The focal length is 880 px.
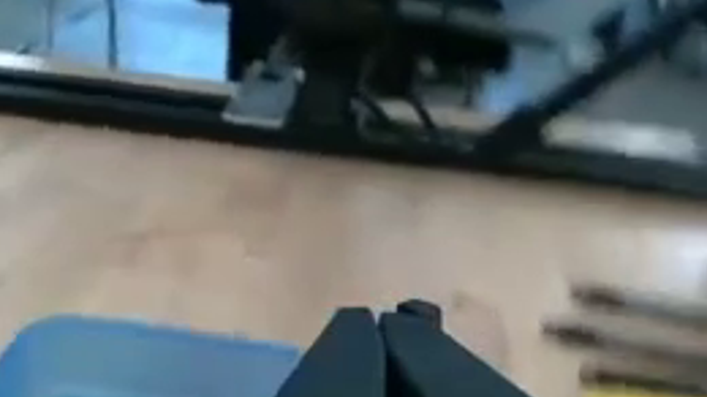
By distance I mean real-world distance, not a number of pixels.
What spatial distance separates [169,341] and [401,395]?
1.080 ft

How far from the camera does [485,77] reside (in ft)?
3.280

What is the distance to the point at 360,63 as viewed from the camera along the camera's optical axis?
0.728m

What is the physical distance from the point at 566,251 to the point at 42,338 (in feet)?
1.218

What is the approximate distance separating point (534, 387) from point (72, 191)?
345 millimetres

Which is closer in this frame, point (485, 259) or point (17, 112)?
point (485, 259)

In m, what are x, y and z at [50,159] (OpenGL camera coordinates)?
(-0.237, 0.031, -0.668)

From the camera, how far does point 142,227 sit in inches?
22.77

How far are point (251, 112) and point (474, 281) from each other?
0.279 m

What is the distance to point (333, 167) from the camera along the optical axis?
0.721 metres

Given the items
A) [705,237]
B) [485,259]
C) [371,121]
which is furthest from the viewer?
[371,121]

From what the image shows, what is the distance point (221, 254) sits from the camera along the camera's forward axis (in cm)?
55.9

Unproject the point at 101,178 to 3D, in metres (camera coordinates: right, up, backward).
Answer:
(-0.189, 0.015, -0.647)

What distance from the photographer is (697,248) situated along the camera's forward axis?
2.150 ft

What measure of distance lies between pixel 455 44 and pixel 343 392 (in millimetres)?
933

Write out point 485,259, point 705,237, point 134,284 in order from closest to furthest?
point 134,284 → point 485,259 → point 705,237

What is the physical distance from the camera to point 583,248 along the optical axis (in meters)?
0.631

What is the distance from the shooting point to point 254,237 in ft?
1.922

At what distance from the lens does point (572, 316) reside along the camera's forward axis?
541 millimetres

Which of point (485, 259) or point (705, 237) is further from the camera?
point (705, 237)

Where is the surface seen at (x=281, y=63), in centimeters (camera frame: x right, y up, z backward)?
(-6.2, 11.4, -74.0)

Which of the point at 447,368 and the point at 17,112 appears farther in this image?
the point at 17,112

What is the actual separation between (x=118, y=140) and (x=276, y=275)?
25.4cm
